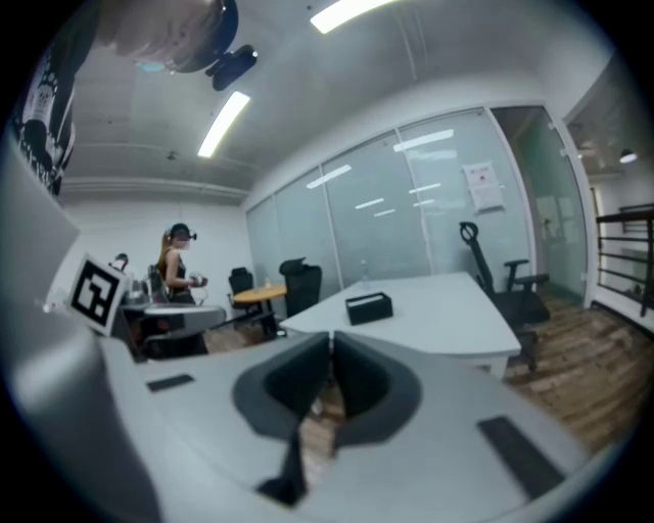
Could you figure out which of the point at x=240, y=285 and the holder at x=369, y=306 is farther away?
point at x=240, y=285
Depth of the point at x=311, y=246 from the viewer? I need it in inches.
86.6
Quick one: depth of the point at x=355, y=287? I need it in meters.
1.353
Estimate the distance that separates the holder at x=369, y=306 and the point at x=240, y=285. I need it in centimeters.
308.8
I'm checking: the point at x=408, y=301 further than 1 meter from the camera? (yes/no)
No.
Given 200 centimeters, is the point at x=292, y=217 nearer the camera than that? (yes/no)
No.
